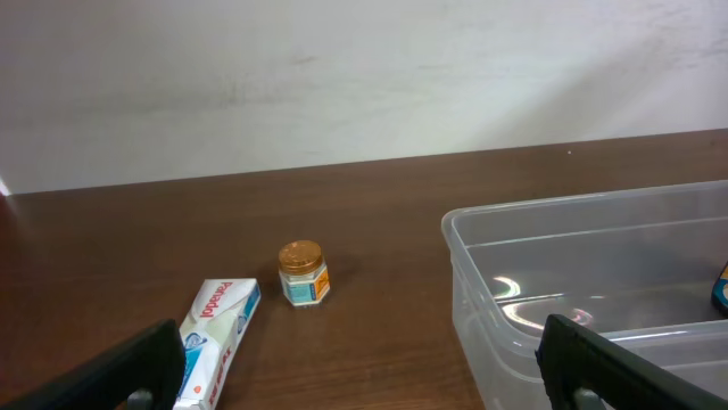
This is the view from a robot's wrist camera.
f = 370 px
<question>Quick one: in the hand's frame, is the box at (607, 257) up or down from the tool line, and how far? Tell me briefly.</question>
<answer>The gripper should go 4.1 inches down.</answer>
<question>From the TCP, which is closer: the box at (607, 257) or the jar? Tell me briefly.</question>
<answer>closer: the jar</answer>
